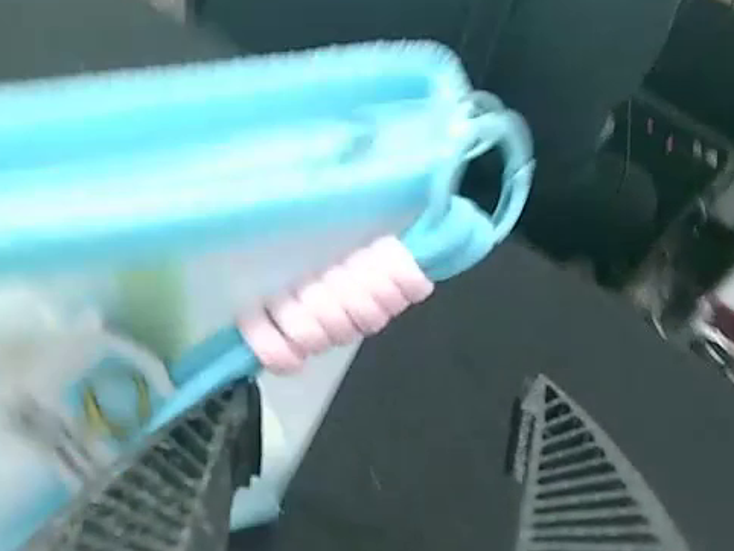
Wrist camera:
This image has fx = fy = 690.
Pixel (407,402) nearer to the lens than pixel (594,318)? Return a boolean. true
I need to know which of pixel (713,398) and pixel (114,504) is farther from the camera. pixel (713,398)
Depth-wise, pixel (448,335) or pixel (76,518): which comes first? pixel (76,518)
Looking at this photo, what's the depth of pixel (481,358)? approximately 0.391 m
